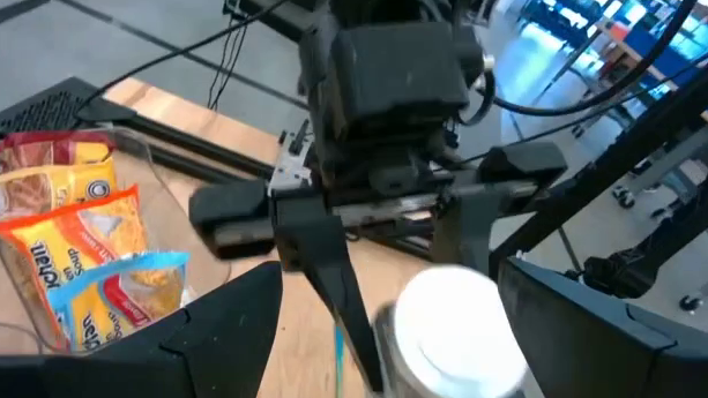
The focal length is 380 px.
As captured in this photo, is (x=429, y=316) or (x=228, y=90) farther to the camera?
(x=228, y=90)

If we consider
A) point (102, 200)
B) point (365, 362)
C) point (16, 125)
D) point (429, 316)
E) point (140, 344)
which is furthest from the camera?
point (16, 125)

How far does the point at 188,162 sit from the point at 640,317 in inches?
24.20

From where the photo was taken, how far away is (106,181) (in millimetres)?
404

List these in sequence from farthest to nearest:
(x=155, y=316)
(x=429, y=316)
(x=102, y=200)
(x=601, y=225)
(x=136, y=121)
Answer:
(x=601, y=225)
(x=136, y=121)
(x=102, y=200)
(x=155, y=316)
(x=429, y=316)

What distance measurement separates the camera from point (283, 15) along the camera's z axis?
821mm

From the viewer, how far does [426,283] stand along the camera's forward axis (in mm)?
129

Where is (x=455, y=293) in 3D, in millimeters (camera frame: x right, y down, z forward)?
(35, 32, 128)

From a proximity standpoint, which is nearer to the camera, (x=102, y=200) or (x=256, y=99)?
(x=102, y=200)

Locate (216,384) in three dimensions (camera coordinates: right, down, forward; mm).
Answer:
(-25, 34, 68)

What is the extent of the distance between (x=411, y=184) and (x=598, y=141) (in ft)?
14.461

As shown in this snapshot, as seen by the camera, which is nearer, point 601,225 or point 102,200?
point 102,200

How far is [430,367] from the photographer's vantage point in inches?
4.47

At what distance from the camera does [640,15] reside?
3862 millimetres

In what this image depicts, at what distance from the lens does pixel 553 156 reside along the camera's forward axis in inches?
7.28

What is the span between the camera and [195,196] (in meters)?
0.158

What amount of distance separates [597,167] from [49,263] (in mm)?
677

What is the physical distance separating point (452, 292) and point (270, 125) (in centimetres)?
210.5

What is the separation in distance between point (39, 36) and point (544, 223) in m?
2.367

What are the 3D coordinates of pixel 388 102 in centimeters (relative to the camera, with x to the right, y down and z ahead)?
(1.2, -3.4, 13.2)

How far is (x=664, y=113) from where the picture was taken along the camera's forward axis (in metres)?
0.480

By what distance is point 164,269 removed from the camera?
1.130 ft

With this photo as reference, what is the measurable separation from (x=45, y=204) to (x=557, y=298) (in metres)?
0.452
